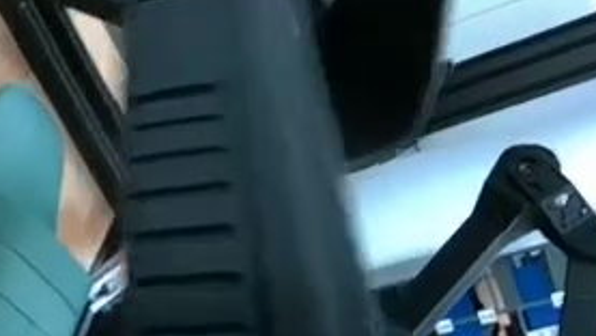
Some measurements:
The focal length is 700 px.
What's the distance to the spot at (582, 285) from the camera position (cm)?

59.1 cm

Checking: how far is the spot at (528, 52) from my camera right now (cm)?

55.1 cm

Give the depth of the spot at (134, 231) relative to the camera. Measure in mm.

70 mm

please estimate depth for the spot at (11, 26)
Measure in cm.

53.0 cm

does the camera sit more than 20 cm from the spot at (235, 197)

No

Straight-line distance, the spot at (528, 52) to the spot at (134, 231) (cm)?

52.2 cm

